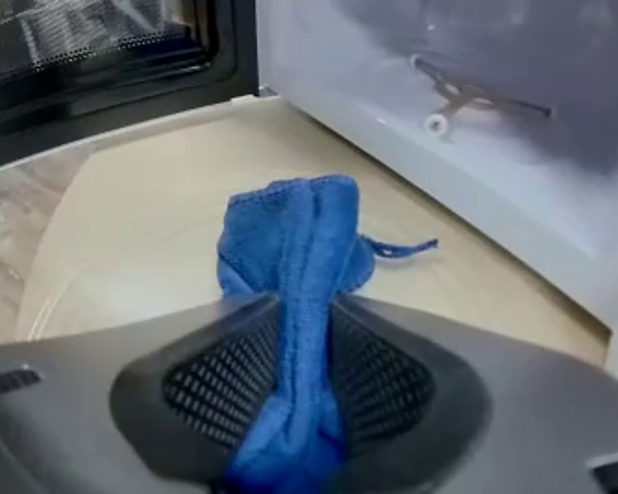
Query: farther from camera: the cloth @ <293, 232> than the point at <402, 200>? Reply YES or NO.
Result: NO
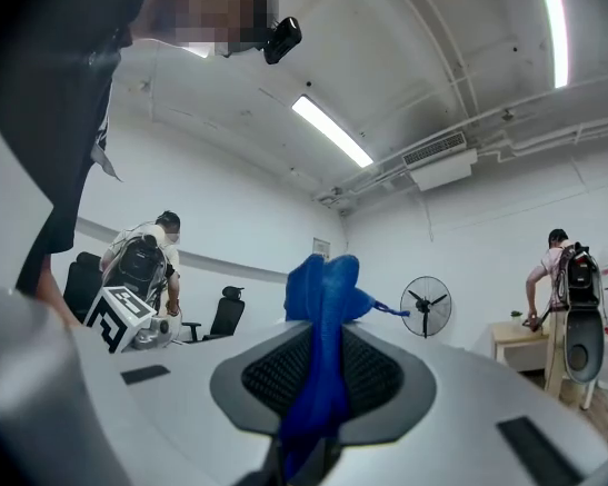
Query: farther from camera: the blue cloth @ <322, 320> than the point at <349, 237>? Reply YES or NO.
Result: NO
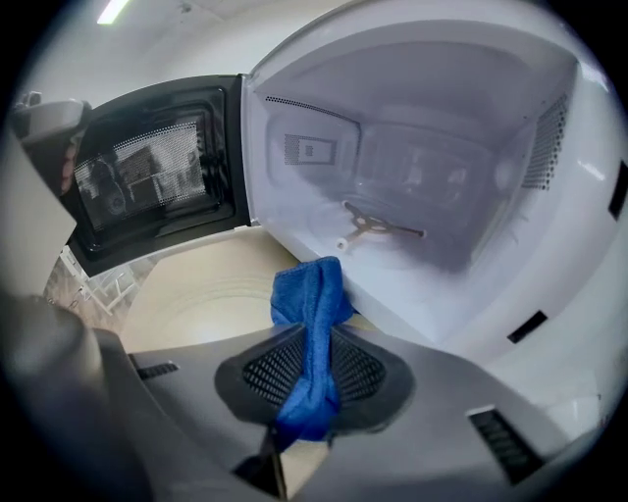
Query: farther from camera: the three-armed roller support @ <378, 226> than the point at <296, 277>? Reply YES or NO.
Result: YES
